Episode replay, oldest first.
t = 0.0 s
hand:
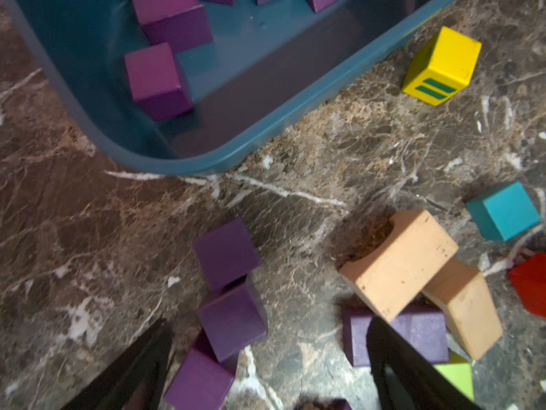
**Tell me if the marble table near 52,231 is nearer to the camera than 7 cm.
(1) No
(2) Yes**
1

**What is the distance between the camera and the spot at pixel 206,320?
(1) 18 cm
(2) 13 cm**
2

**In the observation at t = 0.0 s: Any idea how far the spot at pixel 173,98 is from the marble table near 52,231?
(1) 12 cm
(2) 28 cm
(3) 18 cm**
1

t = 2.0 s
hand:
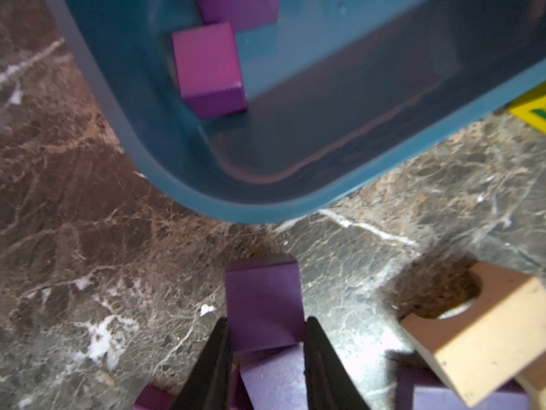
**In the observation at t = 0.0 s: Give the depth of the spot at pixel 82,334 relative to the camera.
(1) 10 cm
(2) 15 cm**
2

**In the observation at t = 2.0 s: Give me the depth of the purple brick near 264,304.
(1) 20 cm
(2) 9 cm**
2

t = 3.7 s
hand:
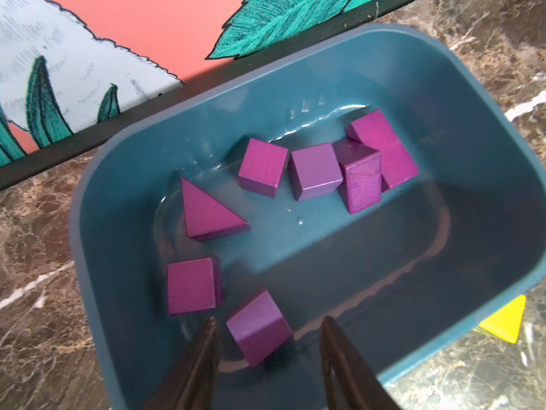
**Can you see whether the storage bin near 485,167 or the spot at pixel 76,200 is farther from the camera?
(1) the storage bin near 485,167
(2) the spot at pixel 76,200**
1

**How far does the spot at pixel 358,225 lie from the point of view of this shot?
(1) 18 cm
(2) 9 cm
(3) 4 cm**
1

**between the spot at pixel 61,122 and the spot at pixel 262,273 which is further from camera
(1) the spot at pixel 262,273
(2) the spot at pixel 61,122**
2

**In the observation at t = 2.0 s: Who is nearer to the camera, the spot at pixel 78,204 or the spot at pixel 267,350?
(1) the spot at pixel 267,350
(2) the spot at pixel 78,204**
1

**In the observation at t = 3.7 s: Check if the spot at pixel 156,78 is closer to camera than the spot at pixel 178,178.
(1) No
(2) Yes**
1

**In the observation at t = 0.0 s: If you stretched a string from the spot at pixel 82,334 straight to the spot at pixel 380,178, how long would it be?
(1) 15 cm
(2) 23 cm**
2

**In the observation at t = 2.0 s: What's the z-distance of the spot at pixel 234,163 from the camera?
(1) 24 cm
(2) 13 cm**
2

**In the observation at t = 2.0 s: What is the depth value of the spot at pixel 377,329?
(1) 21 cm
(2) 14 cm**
2

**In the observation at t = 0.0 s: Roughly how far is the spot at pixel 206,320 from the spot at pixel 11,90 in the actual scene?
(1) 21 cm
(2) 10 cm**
1

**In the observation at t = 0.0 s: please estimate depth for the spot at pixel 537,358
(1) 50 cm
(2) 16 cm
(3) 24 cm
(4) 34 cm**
2

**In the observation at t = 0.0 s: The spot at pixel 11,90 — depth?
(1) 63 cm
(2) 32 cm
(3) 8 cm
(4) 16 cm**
4

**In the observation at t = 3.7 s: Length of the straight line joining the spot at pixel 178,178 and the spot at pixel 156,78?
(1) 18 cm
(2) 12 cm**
2

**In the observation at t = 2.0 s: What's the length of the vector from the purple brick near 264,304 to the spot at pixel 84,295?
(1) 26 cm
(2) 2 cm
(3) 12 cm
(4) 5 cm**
3

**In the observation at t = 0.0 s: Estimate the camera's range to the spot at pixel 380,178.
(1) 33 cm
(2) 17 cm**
2

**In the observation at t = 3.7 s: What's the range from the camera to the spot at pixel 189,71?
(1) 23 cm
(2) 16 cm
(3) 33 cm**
1

